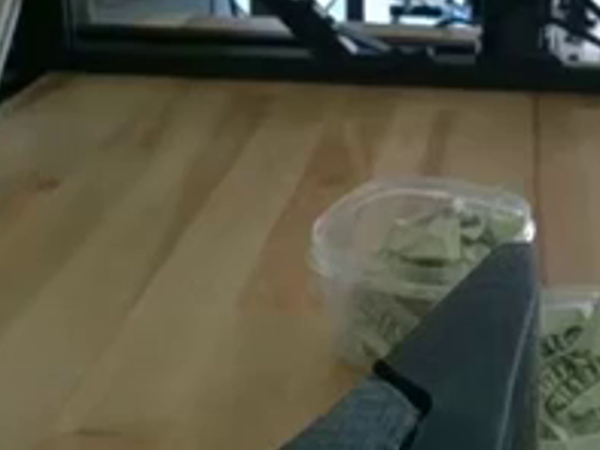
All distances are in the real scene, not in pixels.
The point at (513, 226) and the point at (440, 396) sit about 0.345 m from each other.
The straight-line distance between the point at (190, 62) and the point at (525, 393) is 0.735 m.
The point at (525, 393) is at a depth of 0.079 m.
distance from the point at (83, 345) to the point at (427, 144) is roughly 0.280 m
Measured from the camera, the closer of the point at (348, 34) and the point at (440, 396) is the point at (440, 396).
